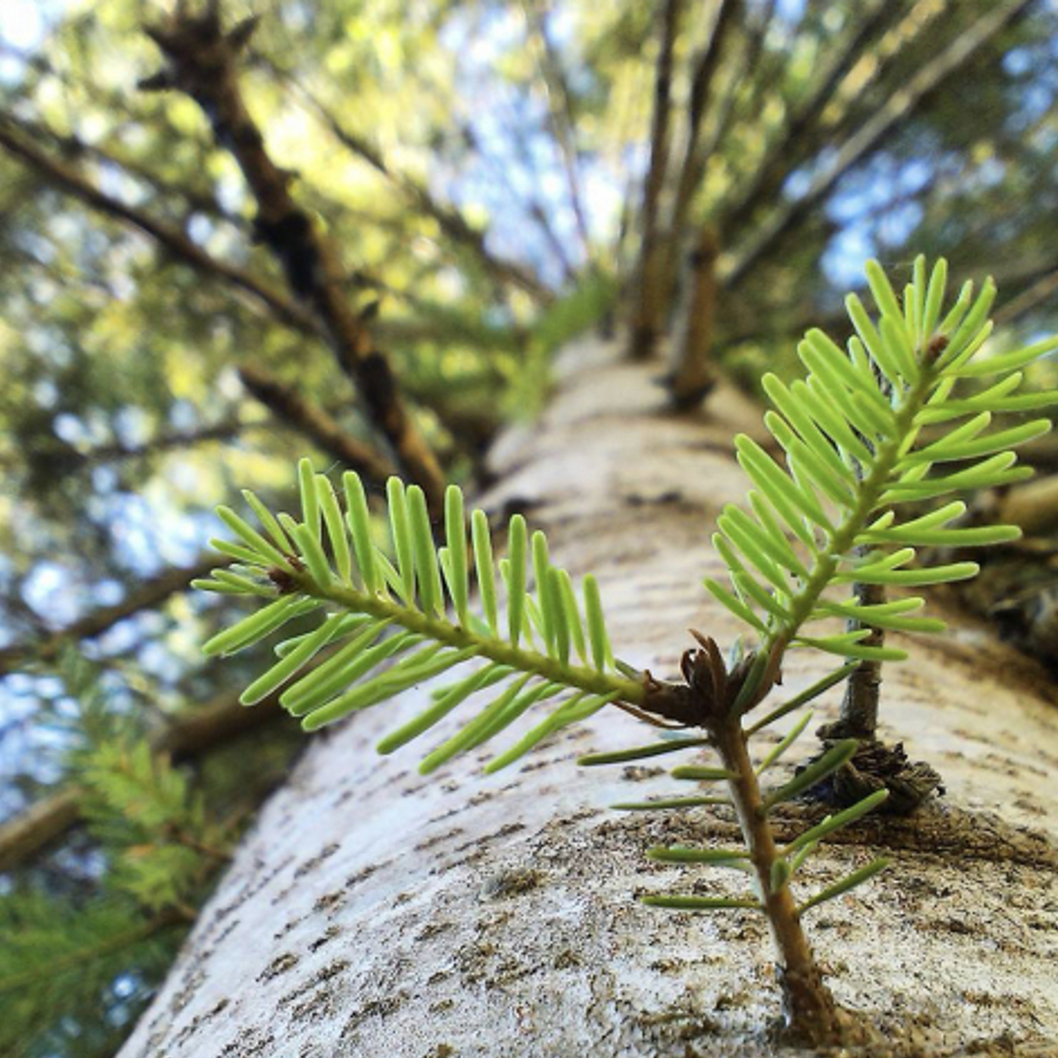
I'm about to grab the pine branch at column 290, row 227. How wide is it? Report lengths in mm. Tell me briefly.
26 mm or so.
Camera-to-small branch on trunk at column 695, row 329 range? Report lengths in mm. Tell me briefly.
Maybe 824 mm.
How far away does the pine branch at column 290, row 227 sit from the point where this was shot? Report lengths in mm. Tell me briefly.
Roughly 643 mm.
